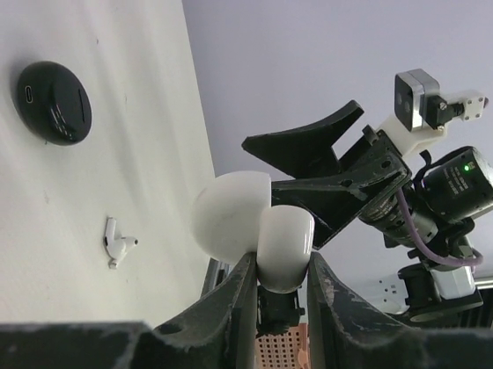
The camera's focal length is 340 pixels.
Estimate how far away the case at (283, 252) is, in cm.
13.5
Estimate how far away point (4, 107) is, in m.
0.180
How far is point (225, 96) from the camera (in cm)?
74.3
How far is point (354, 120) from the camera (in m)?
0.345
